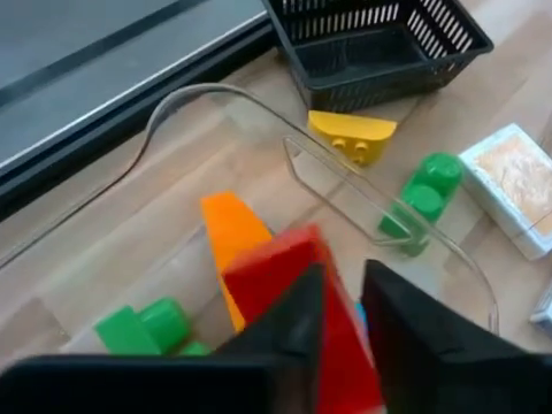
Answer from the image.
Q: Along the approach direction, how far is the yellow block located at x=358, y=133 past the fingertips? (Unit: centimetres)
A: 16.6 centimetres.
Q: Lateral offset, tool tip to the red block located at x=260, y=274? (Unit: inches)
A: Left 1.1 inches.
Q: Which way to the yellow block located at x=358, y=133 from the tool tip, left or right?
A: Right.
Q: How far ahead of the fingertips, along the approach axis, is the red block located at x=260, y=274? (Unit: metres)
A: 0.011 metres.
